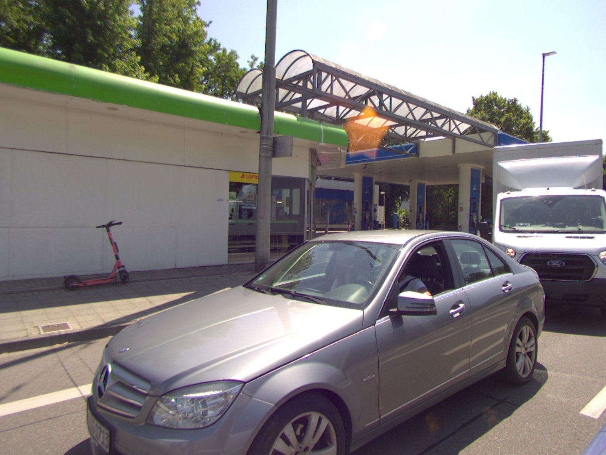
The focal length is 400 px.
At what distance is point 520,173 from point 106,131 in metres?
8.92

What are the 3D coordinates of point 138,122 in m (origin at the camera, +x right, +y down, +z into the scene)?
(-3.67, -2.25, 8.87)

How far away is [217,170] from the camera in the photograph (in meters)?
10.2

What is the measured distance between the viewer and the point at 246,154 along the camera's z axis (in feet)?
35.0

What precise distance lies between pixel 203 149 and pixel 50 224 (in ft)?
12.1

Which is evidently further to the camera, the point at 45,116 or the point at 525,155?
the point at 525,155

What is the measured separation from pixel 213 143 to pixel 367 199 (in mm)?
23816

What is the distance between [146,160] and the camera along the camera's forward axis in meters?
9.01

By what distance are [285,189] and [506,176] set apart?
10.0 metres

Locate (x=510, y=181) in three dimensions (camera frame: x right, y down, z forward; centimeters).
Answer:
(464, -99, 880)

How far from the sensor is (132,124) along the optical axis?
8814 millimetres

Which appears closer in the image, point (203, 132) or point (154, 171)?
point (154, 171)

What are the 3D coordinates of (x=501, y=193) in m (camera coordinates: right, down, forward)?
(3.99, -0.65, 7.90)

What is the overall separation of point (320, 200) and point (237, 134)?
25.8 m

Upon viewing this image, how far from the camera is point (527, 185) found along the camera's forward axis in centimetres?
837

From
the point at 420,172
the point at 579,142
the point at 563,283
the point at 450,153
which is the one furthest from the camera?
the point at 420,172

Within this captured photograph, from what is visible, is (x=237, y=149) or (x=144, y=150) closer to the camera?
(x=144, y=150)

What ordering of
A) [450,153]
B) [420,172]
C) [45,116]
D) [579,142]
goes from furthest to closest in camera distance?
[420,172] → [450,153] → [579,142] → [45,116]

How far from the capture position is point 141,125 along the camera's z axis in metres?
8.91

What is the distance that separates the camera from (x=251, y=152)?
10.8m

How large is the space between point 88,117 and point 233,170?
141 inches

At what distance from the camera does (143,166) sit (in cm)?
900

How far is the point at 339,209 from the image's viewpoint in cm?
3769
